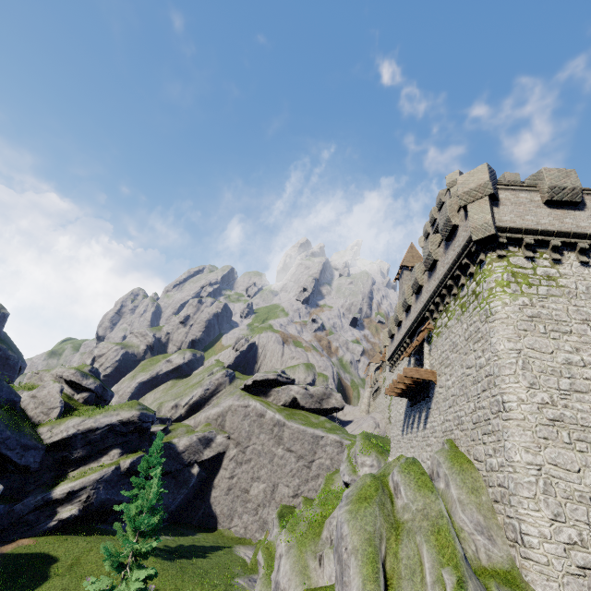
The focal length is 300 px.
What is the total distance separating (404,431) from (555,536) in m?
15.0

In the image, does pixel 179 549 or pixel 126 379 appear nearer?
pixel 179 549

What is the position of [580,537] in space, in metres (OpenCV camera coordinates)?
(7.69, 6.54, 7.98)

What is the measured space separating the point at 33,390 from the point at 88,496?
15.4m

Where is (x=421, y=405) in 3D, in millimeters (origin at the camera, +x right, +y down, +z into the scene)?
(8105, 7095, 19000)

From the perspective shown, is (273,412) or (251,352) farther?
(251,352)

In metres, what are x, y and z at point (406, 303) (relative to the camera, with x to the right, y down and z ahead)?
(8.73, 0.62, 23.17)

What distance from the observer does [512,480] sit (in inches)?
360

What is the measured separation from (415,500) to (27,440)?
38332 mm

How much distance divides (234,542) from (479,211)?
153 ft

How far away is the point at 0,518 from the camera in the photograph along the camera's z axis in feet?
93.6

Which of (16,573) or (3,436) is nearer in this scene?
(16,573)

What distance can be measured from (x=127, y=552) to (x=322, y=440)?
1079 inches

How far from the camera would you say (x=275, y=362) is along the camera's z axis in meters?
77.7

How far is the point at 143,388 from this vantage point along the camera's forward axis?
70000 millimetres

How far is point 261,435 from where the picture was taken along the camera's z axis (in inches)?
1789

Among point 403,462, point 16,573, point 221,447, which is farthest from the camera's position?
point 221,447

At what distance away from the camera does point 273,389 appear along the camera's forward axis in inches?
2104

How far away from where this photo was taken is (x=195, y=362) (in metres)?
79.9

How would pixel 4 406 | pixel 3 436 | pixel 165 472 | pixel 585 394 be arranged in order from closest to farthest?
pixel 585 394 < pixel 3 436 < pixel 4 406 < pixel 165 472

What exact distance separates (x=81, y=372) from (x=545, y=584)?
5068 centimetres

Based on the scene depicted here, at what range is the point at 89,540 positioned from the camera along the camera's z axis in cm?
2919

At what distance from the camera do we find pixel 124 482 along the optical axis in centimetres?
3506
